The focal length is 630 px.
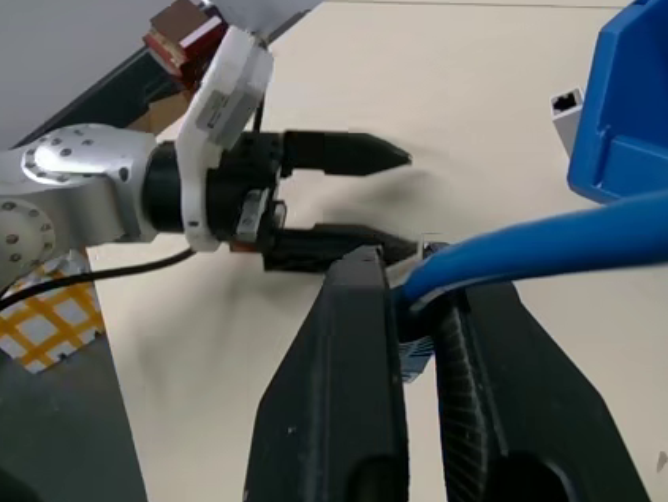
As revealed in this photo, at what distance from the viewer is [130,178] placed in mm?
309

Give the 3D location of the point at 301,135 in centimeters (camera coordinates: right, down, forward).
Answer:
(-1.8, -6.3, 34.3)

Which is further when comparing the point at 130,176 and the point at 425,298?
the point at 130,176

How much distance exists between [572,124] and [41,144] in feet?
0.856

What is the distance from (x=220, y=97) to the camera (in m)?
0.267

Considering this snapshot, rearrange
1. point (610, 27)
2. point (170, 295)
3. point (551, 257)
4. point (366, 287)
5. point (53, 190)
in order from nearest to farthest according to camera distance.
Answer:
point (551, 257), point (366, 287), point (610, 27), point (53, 190), point (170, 295)

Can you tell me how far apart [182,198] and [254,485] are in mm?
253

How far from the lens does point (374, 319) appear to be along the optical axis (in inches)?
2.90

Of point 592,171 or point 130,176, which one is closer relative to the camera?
point 592,171

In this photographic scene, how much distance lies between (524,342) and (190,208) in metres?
0.251

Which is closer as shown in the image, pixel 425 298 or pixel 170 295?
pixel 425 298

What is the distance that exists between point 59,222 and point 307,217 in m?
0.148

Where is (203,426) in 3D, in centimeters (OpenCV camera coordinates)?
(-6.4, 8.7, 31.4)

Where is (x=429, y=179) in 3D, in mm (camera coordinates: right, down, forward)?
(55, -40, 355)

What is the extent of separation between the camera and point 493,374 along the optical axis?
66mm

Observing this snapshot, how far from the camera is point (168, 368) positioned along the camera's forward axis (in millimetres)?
363

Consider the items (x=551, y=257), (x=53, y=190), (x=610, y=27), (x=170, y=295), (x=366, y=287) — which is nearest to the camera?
(x=551, y=257)

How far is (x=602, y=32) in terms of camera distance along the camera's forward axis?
0.219 meters

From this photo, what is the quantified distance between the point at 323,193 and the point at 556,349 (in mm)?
339

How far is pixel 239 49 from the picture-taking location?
0.271m

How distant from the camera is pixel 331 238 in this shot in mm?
318

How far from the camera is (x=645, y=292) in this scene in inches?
9.02
